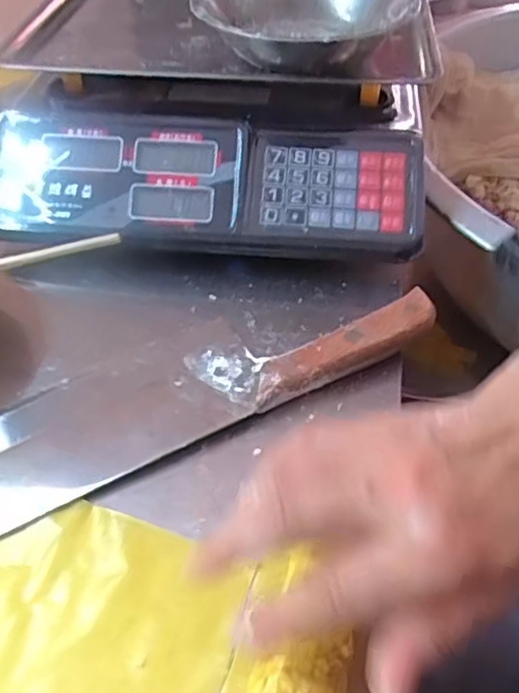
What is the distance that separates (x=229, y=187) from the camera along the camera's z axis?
1.499ft

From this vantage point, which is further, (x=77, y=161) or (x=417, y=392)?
(x=417, y=392)

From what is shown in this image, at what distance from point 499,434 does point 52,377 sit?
10.87 inches

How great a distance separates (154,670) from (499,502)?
0.564 feet

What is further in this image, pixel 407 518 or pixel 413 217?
pixel 413 217

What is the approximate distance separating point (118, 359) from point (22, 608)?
0.508 ft

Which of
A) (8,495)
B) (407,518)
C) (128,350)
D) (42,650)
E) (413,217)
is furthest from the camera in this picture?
(413,217)

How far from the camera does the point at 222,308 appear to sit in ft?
1.46

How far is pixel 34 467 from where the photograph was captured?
14.22 inches

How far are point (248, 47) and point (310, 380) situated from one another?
0.24 m

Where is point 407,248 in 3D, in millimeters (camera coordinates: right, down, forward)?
(105, -69, 440)

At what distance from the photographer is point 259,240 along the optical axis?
448 millimetres

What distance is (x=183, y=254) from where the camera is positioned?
46.2 centimetres

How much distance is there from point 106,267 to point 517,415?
1.027ft

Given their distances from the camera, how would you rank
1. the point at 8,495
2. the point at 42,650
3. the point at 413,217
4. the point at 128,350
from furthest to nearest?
1. the point at 413,217
2. the point at 128,350
3. the point at 8,495
4. the point at 42,650

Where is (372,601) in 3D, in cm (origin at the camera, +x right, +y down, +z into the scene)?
(3.9, 8.8, 22.2)

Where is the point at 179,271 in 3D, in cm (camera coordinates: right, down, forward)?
(-5.9, -5.5, 46.5)

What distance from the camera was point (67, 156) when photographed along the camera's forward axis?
1.530 ft

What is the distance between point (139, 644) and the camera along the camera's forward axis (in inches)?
11.80

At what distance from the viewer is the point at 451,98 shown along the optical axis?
67.4 cm

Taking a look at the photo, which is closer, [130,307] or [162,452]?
[162,452]

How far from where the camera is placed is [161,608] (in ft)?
1.01

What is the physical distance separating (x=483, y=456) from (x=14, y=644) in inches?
8.85
